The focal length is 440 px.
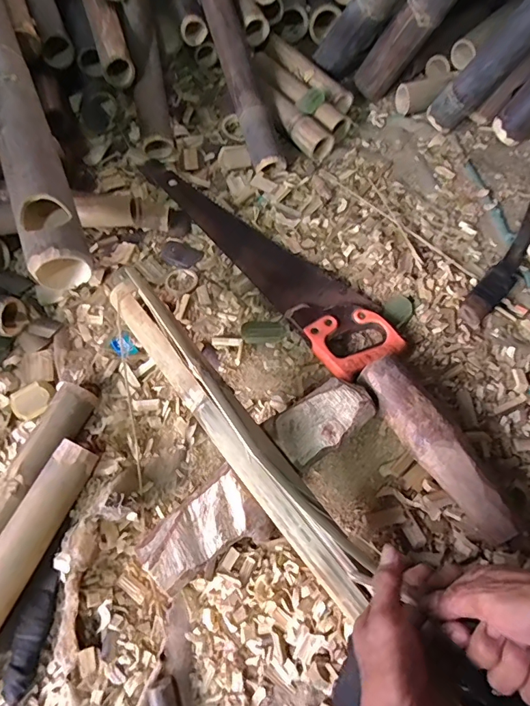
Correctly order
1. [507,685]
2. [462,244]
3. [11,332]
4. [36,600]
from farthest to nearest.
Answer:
[462,244] → [11,332] → [36,600] → [507,685]

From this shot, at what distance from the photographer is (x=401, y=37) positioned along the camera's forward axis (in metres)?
0.792

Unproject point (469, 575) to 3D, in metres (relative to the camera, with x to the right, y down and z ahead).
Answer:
(0.168, 0.182, 0.358)

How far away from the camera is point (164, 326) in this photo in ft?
1.720

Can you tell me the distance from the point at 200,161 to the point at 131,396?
0.465 metres

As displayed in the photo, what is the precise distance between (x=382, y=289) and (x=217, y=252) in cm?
27.2

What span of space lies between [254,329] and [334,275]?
165mm

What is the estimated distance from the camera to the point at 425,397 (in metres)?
0.548

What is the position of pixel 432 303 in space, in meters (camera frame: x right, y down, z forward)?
(0.259, -0.076, 0.674)

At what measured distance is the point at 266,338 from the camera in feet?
2.147

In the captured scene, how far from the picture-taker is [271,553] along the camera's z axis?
1.686 feet

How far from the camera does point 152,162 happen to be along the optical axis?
807mm

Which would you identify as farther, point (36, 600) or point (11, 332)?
point (11, 332)

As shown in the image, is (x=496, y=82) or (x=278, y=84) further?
(x=278, y=84)

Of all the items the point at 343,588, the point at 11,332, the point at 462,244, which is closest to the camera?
the point at 343,588

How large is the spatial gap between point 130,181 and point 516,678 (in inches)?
32.80

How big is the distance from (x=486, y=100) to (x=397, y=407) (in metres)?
0.637

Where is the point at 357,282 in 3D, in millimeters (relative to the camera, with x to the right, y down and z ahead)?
(149, -114, 701)

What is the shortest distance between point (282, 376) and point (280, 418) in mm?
96

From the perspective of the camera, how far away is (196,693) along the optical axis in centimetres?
46.8

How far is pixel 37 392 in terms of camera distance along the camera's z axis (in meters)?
0.615

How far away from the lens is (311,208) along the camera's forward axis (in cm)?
75.7

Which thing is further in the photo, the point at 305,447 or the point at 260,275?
the point at 260,275
